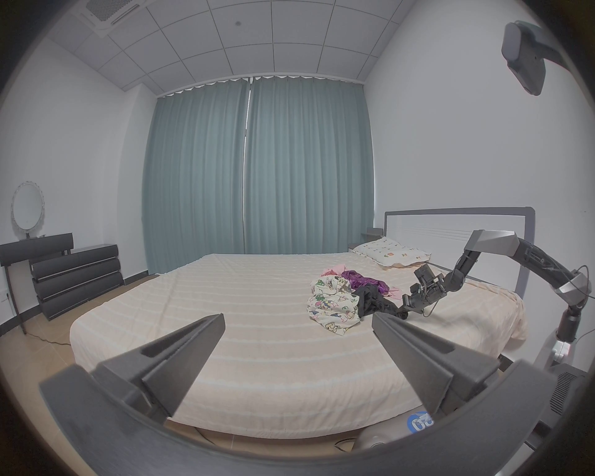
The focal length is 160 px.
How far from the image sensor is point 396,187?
4.945 ft

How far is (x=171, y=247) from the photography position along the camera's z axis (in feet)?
6.35

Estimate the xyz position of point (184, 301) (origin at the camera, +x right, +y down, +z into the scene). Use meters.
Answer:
(-0.510, 0.292, 0.614)

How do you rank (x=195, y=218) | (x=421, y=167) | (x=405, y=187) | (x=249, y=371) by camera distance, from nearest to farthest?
(x=249, y=371) < (x=421, y=167) < (x=405, y=187) < (x=195, y=218)

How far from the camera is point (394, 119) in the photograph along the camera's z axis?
4.426ft

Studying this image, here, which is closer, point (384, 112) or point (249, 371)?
point (249, 371)

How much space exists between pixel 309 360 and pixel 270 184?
1.86 meters

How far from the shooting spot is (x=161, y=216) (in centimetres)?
186.2

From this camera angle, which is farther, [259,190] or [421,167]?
[259,190]

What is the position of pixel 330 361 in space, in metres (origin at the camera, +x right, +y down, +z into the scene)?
(0.088, 0.322, 0.352)

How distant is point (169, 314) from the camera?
0.50 metres

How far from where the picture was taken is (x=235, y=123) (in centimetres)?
176.6

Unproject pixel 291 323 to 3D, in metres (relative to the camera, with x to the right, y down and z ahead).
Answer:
(-0.017, 0.302, 0.524)

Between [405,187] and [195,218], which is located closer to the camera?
[405,187]

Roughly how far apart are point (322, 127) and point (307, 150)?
40.5 cm

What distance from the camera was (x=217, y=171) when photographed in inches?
72.41

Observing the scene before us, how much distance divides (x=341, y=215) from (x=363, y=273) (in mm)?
1140

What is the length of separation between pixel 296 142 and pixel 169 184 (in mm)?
1807

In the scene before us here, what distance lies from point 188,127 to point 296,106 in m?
1.53

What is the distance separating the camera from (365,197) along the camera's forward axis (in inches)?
79.22

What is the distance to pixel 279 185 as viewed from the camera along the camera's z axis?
1916 mm

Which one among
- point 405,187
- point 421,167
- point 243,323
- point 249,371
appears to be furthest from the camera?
point 405,187

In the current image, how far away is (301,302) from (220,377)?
447 millimetres
